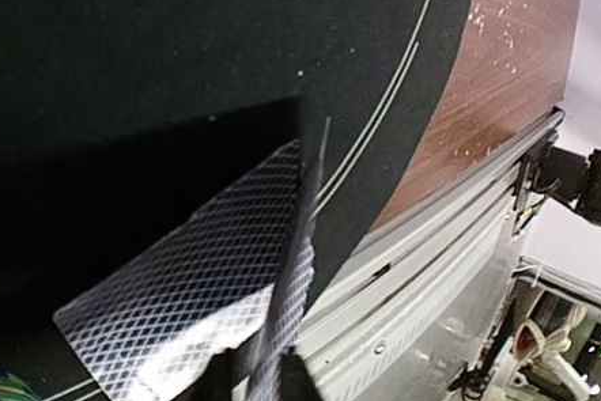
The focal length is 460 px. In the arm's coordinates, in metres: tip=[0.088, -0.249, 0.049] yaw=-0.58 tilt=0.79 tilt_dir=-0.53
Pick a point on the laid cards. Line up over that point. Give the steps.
Laid cards: at (178, 316)
Going straight down, the gripper lands at: (180, 309)
Gap right in the picture: about 0.000 m
Gap up in the picture: about -0.002 m
Picture right, in the arm's axes = (cos(yaw), sin(yaw)) = (cos(-0.58), sin(-0.58)) = (0.836, -0.548)
Picture up, in the arm's axes = (-sin(yaw), cos(yaw)) = (0.548, 0.836)
Move = gap right * picture right + gap up * picture up = 0.000 * (0.836, -0.548) + (-0.002) * (0.548, 0.836) = (-0.001, -0.002) m
New position = tip + move = (0.088, -0.249) + (-0.001, -0.002) = (0.087, -0.251) m
Distance to move = sqrt((-0.001)^2 + (-0.002)^2) = 0.002 m
Lined up already (within 0.02 m)? 0.002 < 0.02, so yes
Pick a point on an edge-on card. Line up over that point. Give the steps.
Edge-on card: at (297, 252)
Going straight down, the gripper lands at: (180, 309)
Gap right in the picture: about 0.029 m
Gap up in the picture: about 0.012 m
Picture right, in the arm's axes = (cos(yaw), sin(yaw)) = (cos(-0.58), sin(-0.58)) = (0.836, -0.548)
Picture up, in the arm's axes = (-sin(yaw), cos(yaw)) = (0.548, 0.836)
Move = gap right * picture right + gap up * picture up = 0.029 * (0.836, -0.548) + 0.012 * (0.548, 0.836) = (0.031, -0.006) m
New position = tip + move = (0.088, -0.249) + (0.031, -0.006) = (0.119, -0.255) m
Distance to move = sqrt(0.031^2 + (-0.006)^2) = 0.032 m
Lined up already (within 0.02 m)? 0.032 >= 0.02, so no
